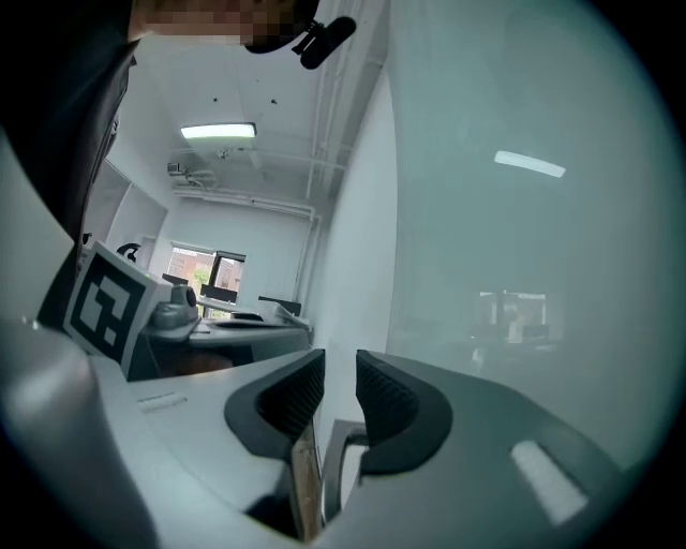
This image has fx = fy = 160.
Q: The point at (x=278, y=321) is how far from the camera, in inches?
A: Approx. 43.4 inches
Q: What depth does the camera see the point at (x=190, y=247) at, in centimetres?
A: Approx. 295.9 centimetres
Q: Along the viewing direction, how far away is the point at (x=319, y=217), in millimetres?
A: Approx. 3452 millimetres
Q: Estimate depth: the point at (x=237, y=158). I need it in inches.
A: Approx. 113.1 inches
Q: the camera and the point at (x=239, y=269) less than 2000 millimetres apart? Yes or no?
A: No
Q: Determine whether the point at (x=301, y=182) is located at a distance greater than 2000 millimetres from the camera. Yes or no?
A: Yes
